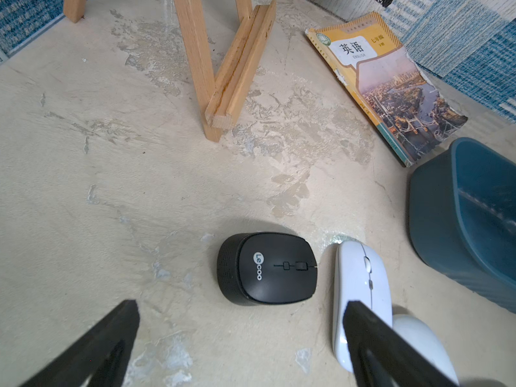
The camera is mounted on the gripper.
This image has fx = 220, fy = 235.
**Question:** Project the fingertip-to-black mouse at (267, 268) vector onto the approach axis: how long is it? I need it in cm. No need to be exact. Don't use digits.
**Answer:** seven centimetres

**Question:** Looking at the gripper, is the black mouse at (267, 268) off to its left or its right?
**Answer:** right

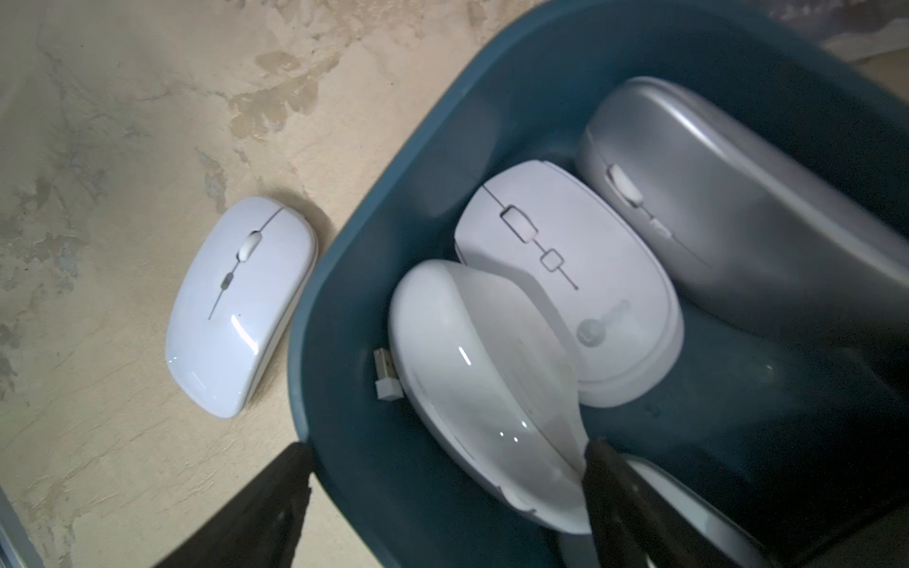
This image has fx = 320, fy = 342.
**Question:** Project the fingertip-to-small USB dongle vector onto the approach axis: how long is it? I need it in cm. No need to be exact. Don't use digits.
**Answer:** three centimetres

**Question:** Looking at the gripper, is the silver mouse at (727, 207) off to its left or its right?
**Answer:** right

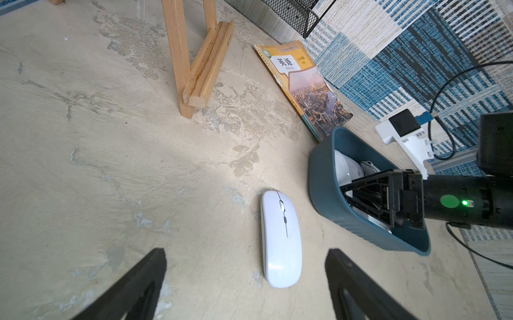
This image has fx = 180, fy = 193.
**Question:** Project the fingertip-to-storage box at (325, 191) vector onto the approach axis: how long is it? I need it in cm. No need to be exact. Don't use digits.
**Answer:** sixteen centimetres

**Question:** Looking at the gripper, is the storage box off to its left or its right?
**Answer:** right

